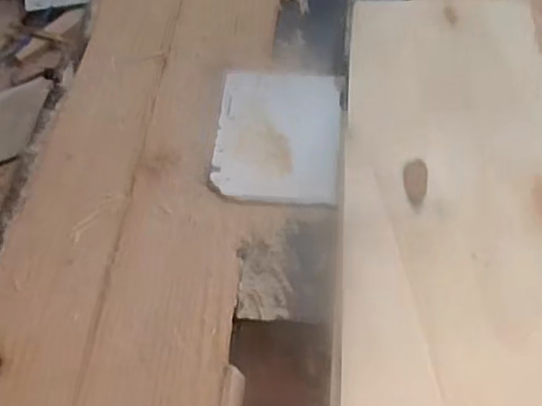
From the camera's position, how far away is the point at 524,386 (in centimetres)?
48.4

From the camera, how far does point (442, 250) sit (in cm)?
55.6

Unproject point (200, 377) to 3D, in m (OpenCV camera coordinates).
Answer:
(-0.058, 0.143, 0.534)

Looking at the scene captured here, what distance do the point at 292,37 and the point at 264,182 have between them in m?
0.204

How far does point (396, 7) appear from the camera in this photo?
2.322ft

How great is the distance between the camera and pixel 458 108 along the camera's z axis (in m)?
0.634

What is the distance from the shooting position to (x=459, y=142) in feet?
2.018

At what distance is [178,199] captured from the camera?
0.630 metres

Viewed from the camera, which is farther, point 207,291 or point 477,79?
point 477,79

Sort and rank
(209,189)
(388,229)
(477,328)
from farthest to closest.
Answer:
(209,189) > (388,229) > (477,328)

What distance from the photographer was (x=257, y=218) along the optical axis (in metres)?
0.617

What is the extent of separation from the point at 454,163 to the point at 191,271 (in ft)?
0.866

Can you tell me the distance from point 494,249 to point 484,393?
0.415ft

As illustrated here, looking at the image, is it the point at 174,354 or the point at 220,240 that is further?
the point at 220,240

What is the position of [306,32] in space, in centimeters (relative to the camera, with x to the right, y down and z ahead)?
(4.1, -19.7, 74.7)

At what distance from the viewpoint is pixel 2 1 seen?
2050mm

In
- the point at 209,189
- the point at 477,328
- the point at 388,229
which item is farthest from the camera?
the point at 209,189

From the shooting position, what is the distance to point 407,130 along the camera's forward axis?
24.71 inches

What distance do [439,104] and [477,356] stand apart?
25.7cm

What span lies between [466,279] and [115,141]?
375 mm

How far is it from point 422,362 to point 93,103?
44.4cm

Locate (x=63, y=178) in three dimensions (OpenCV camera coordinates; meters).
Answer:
(-0.211, -0.025, 0.662)

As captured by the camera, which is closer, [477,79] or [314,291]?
[314,291]
